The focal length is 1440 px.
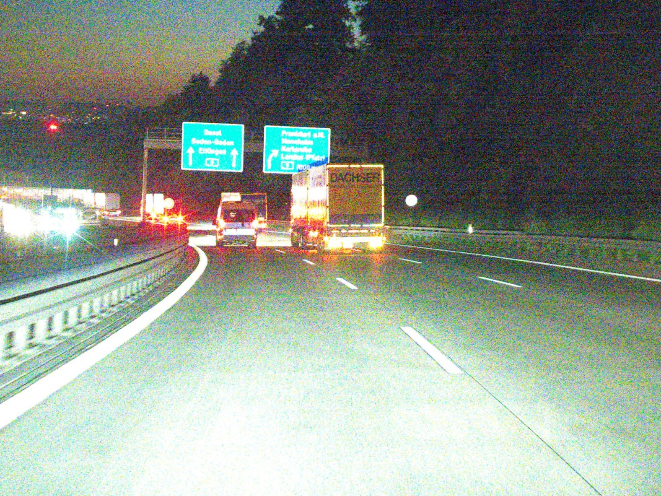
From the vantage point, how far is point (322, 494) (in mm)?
8134

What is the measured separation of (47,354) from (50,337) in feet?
5.30

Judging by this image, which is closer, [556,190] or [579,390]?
[579,390]

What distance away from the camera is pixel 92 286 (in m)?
19.6

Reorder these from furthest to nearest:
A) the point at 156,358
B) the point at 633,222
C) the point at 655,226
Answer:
the point at 633,222
the point at 655,226
the point at 156,358

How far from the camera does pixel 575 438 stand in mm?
10162

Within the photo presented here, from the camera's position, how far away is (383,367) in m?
15.2

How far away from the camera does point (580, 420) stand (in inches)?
436

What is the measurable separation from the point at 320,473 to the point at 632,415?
3460mm

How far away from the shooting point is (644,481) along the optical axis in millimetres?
8462

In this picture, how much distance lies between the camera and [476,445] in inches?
390

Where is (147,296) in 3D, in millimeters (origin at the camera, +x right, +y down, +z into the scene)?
(-3634, 952, 28501)

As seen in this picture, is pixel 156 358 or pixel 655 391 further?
pixel 156 358

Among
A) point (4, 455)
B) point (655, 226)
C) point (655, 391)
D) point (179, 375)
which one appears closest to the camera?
point (4, 455)

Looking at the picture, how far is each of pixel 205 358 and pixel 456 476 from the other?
310 inches

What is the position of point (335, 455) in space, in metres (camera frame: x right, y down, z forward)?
(0.03, 1.36, 9.47)

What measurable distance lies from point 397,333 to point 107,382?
20.4 ft

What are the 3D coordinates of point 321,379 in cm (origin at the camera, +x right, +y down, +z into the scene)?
(-9, 128, 1408)

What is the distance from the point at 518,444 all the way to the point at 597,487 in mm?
1690

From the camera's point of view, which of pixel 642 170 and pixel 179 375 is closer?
pixel 179 375

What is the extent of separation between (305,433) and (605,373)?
500 cm

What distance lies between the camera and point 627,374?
47.2ft

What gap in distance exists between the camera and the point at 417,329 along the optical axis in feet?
65.9
